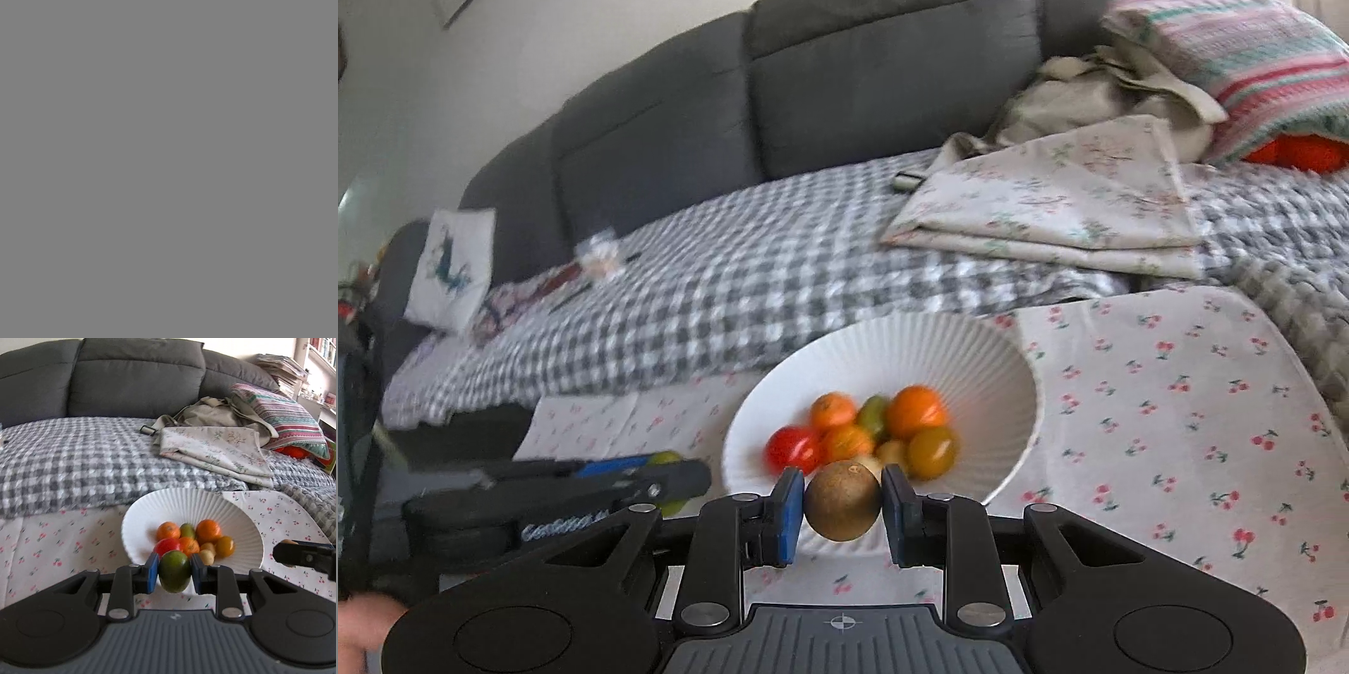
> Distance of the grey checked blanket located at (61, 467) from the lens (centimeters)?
About 33.1 cm.
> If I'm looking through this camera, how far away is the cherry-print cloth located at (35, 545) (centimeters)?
About 25.6 cm.
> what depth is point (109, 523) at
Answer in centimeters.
Somewhere near 31.4 cm.
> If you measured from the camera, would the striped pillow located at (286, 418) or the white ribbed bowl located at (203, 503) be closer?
the white ribbed bowl
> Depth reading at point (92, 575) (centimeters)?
The depth is 8.9 cm.
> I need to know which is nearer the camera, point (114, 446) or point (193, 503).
It looks like point (193, 503) is nearer.
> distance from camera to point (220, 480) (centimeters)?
Point (220, 480) sits about 41.9 cm away.
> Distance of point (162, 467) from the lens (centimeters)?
I'd estimate 39.7 cm.
